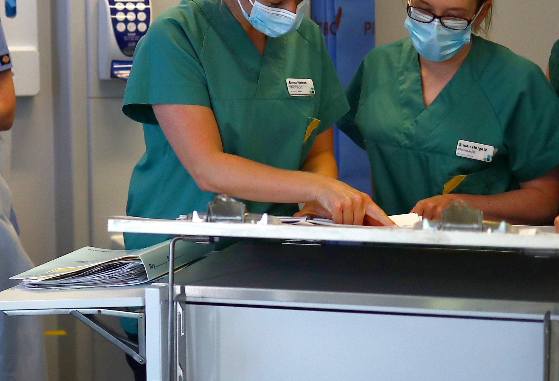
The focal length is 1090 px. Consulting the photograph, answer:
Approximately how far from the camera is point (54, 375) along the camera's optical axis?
303cm

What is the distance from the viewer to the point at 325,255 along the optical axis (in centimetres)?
188

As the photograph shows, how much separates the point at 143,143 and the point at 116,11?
350 millimetres

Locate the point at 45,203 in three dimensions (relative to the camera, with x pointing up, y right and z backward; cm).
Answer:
(-3, -64, -296)

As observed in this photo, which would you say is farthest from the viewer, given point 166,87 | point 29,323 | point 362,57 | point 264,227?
point 362,57

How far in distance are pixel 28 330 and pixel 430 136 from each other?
3.20 feet

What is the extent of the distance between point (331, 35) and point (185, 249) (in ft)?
3.74

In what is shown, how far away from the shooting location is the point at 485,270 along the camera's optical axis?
1.76m

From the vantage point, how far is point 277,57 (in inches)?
79.5

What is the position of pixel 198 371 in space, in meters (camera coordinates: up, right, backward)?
(-0.26, -0.12, -1.58)

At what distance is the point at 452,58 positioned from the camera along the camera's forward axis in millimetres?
2106

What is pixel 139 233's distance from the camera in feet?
5.96

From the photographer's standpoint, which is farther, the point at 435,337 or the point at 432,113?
the point at 432,113

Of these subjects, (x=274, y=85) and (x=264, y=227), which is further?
(x=274, y=85)

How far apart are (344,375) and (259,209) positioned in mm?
552

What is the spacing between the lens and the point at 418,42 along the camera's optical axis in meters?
2.04

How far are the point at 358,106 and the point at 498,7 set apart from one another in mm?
1351

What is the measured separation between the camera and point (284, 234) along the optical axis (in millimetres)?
1404

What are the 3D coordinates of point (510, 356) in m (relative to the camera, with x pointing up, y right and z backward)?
(-0.22, 0.31, -1.48)

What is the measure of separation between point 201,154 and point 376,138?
443 millimetres

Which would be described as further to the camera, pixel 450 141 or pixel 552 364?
pixel 450 141

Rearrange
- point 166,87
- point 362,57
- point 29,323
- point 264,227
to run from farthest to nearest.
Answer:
point 362,57
point 29,323
point 166,87
point 264,227

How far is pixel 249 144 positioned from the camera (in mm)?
1978
